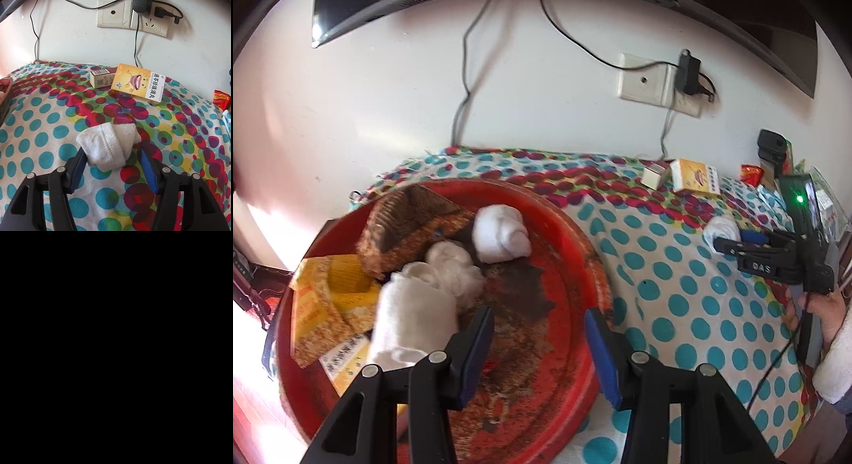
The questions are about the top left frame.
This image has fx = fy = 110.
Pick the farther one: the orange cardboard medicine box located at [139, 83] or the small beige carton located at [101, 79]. small beige carton
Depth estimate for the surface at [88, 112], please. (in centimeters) 17.6
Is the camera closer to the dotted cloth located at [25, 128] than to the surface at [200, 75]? Yes
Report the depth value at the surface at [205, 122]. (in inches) 7.3
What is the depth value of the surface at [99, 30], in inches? 9.0
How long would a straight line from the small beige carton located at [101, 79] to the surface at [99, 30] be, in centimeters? 15.9
